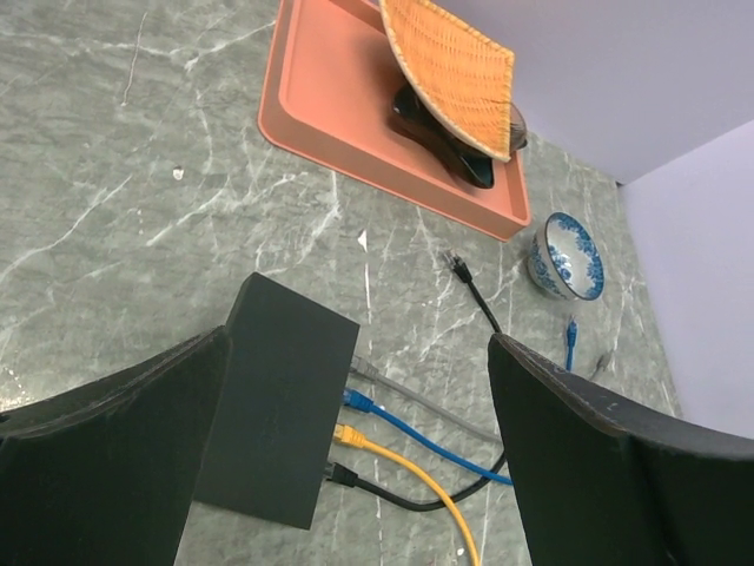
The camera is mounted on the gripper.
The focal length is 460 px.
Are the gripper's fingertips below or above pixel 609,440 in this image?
above
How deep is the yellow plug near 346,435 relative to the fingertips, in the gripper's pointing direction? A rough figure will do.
approx. 0.06 meters
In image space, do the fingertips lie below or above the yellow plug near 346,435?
above
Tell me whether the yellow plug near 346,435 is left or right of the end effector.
left
